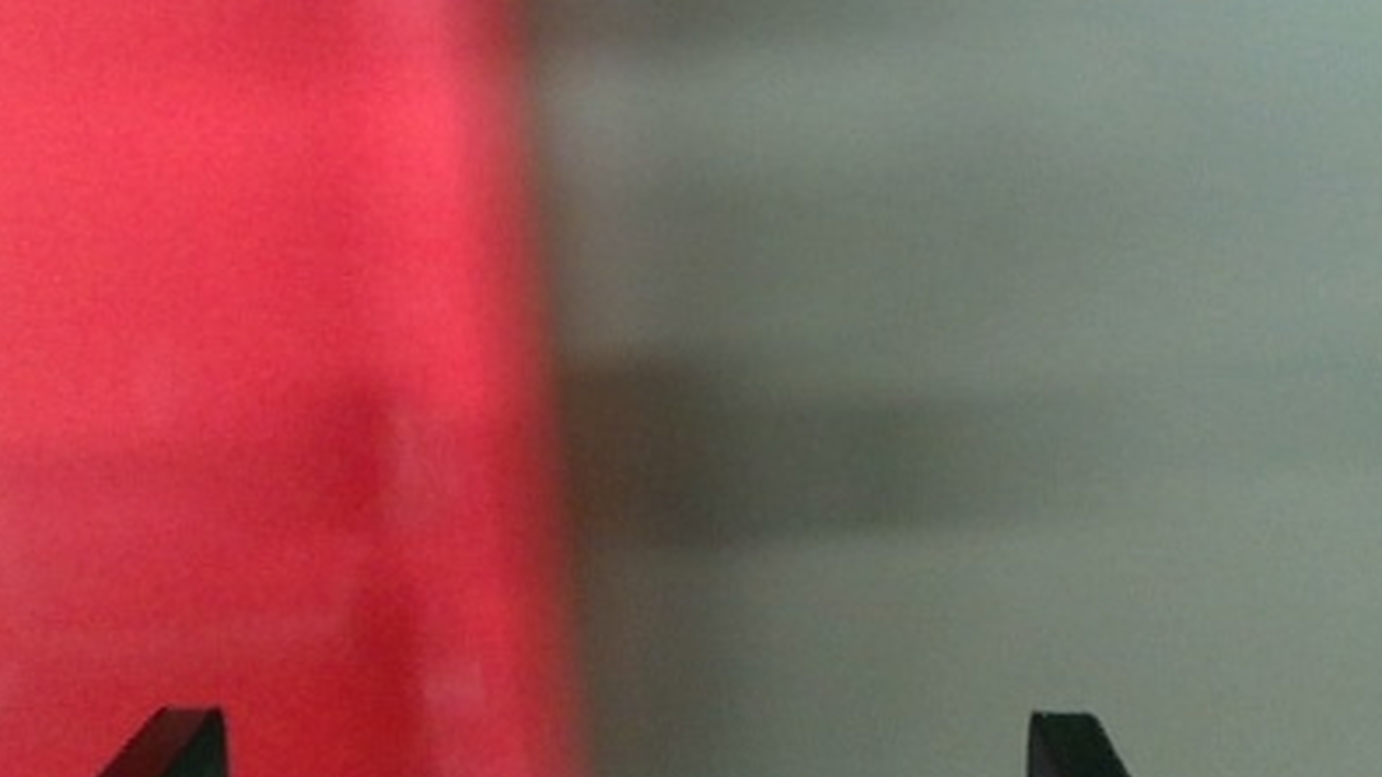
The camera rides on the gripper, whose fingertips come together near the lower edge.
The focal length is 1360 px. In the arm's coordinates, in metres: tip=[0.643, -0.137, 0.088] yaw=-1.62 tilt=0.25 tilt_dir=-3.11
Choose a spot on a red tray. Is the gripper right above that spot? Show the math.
Red tray: pixel (64, 372)
Spot straight below the gripper: (650, 395)
Gap right in the image ≈ -0.107 m
Gap up in the image ≈ 0.009 m
Image right, in the arm's axes = (cos(yaw), sin(yaw)) = (cos(-1.62), sin(-1.62)) = (-0.049, -0.999)
Image up, in the arm's axes = (-sin(yaw), cos(yaw)) = (0.999, -0.049)
Move = gap right * image right + gap up * image up = -0.107 * (-0.049, -0.999) + 0.009 * (0.999, -0.049) = (0.014, 0.106) m
Goal = tip + move = (0.643, -0.137) + (0.014, 0.106) = (0.657, -0.031) m
Length of the move = sqrt(0.014^2 + 0.106^2) = 0.107 m
Lined up (within 0.02 m)? 0.107 >= 0.02, so no
